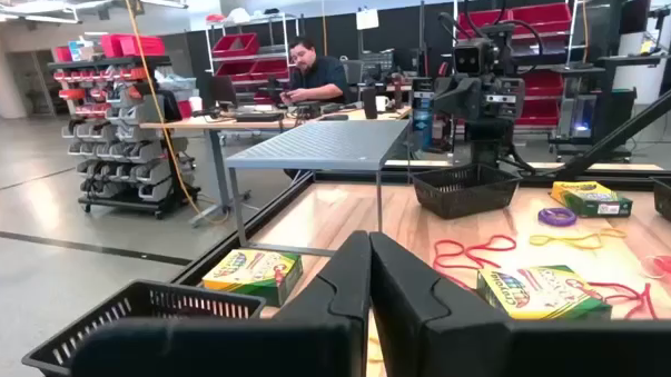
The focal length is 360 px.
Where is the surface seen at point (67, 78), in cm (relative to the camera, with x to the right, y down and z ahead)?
(-206.3, -84.7, 275.2)

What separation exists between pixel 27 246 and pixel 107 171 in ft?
2.337

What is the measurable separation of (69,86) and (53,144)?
269.5 centimetres

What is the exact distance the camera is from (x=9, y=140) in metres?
4.950

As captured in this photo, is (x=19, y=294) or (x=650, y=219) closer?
(x=650, y=219)

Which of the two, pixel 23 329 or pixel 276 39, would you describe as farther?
pixel 276 39

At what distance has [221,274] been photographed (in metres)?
0.420

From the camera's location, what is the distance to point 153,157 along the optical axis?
8.759 feet

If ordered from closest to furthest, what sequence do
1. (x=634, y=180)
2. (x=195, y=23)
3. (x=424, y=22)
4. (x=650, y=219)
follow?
(x=650, y=219), (x=634, y=180), (x=424, y=22), (x=195, y=23)

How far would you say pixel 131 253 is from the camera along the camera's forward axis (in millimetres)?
2279

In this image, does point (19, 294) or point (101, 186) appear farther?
point (101, 186)

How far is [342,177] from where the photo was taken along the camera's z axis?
2.655 ft

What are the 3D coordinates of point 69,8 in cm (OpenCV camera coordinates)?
(-348.2, -236.0, 468.3)

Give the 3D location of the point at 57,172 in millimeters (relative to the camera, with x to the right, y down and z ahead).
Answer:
(-3161, -177, 4067)

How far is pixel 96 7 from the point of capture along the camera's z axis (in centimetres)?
480.2

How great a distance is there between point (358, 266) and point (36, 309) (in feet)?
7.687

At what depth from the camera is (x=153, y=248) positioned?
7.632 ft

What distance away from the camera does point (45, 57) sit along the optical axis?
504.3cm

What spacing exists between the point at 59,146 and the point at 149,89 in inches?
133.44

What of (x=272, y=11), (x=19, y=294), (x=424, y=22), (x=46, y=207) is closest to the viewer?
(x=19, y=294)

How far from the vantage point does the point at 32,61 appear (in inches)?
199.09

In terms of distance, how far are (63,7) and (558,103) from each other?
602.3cm

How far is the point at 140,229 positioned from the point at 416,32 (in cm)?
320.4
